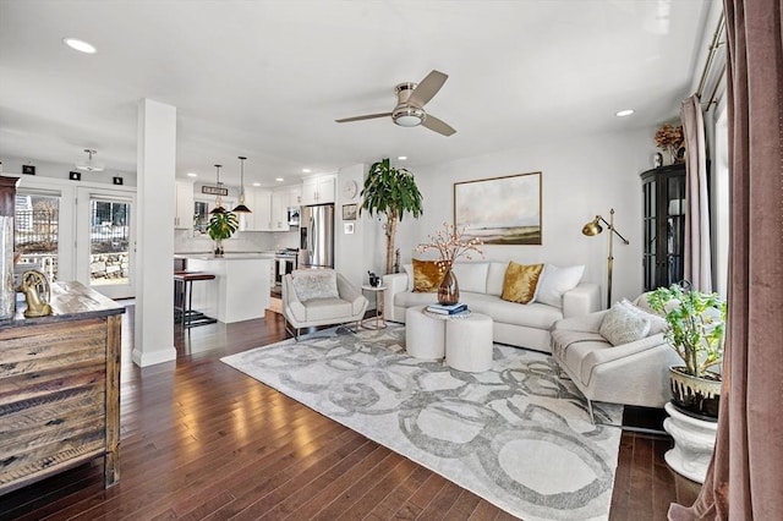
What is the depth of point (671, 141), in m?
3.32
